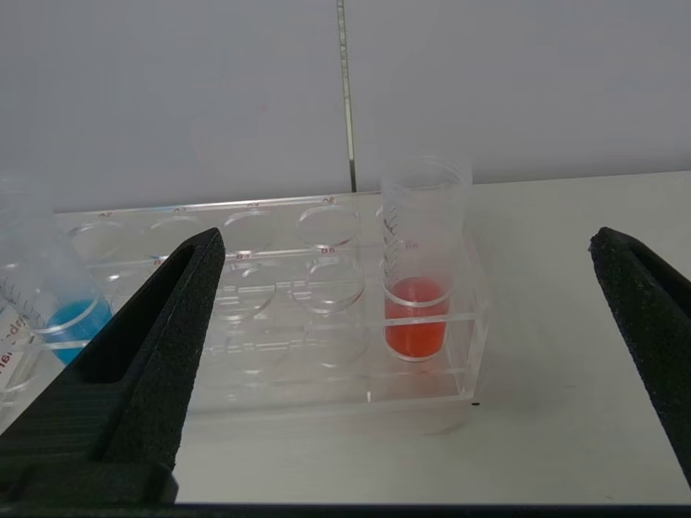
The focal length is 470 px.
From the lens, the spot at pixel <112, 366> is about 3.2 inches away.
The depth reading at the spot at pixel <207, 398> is 10.1 inches.
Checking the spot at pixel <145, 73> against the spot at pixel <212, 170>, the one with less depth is the spot at pixel <145, 73>.
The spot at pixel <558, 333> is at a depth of 10.6 inches.
